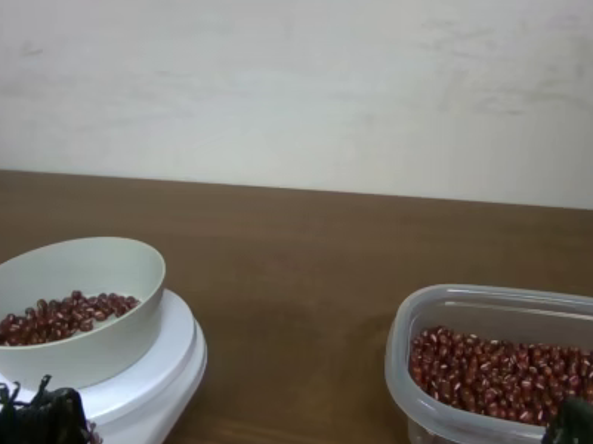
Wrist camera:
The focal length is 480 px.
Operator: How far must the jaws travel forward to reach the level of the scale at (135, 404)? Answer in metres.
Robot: about 0.142 m
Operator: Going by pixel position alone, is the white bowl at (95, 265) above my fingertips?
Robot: yes
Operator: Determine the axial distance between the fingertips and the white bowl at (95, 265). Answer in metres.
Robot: about 0.237 m
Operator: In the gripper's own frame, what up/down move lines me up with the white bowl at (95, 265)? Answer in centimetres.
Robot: down 8.9 cm
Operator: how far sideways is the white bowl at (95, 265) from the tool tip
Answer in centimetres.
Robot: left 16.7 cm
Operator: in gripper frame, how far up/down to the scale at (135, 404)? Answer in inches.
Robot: down 5.2 in
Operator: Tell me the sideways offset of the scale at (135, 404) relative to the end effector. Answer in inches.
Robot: left 4.3 in
